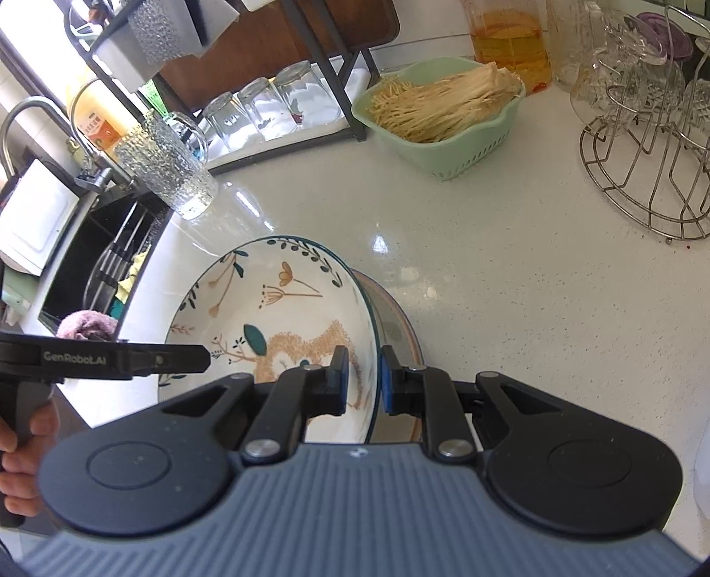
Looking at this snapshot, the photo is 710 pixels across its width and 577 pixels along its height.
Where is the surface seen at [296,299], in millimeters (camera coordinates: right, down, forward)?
(-38, 17, 195)

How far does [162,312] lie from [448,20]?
20.39 inches

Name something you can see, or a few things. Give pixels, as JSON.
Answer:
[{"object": "plate", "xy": [400, 329]}]

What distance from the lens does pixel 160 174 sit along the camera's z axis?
350 millimetres

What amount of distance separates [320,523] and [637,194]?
30.9 cm

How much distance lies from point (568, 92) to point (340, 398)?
1.306ft

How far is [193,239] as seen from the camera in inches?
15.33

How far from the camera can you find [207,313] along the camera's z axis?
0.21 meters

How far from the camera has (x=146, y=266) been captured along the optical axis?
414 millimetres

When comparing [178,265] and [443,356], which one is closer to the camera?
[443,356]

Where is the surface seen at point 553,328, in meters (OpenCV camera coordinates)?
(0.127, 0.037, 0.187)

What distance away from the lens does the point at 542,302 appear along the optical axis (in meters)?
0.20

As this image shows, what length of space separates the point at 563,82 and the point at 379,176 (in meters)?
0.26

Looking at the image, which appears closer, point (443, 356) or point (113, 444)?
point (113, 444)

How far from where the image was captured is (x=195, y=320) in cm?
20.6

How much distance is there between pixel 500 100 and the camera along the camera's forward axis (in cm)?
21.1

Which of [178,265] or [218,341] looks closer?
[218,341]

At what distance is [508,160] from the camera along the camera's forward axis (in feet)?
0.88
